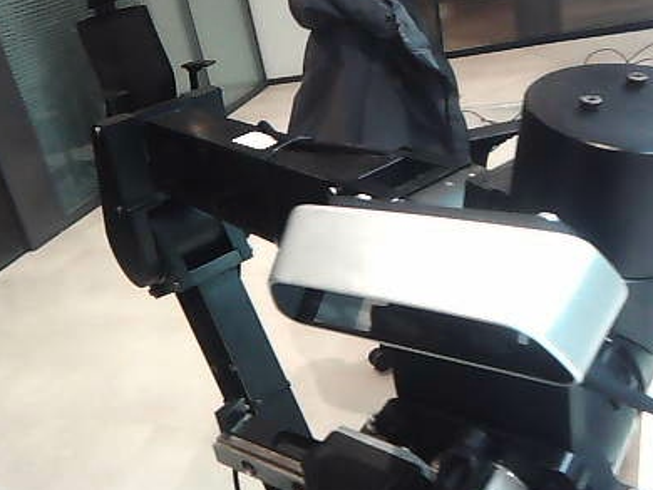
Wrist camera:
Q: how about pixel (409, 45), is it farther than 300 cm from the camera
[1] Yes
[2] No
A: 2
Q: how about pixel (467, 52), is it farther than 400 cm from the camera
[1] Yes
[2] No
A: 1
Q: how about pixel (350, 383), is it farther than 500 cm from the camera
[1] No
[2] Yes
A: 1
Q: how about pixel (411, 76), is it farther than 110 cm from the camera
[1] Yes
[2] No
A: 1
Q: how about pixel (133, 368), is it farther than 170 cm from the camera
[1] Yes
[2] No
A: 1
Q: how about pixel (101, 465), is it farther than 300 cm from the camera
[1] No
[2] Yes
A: 1
